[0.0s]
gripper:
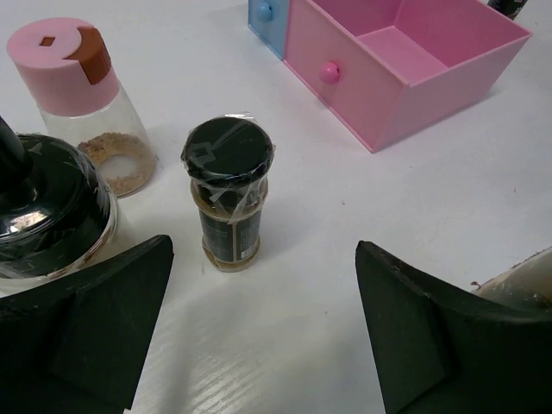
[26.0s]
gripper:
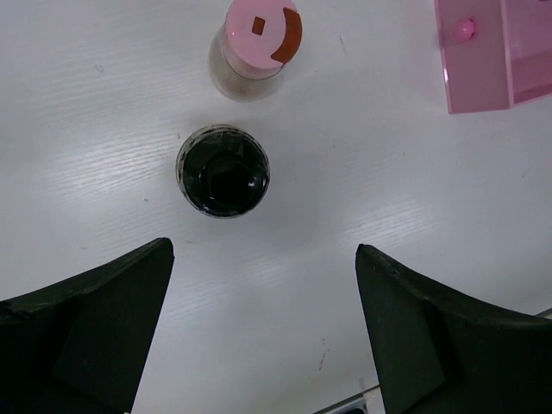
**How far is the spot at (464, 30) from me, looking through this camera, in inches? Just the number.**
11.6

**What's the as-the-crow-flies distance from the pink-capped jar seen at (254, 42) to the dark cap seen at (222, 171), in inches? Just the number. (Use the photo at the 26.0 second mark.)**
3.2

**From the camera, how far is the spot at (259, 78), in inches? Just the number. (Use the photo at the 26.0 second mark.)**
9.1

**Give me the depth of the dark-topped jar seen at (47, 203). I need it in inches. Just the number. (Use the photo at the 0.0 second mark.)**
5.2

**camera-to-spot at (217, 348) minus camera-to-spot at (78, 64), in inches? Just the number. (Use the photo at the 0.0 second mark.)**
1.2

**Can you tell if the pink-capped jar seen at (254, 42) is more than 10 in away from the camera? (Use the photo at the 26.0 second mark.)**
No

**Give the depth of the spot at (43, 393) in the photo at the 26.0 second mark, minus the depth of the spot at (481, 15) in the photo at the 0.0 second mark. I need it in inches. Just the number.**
-10.0

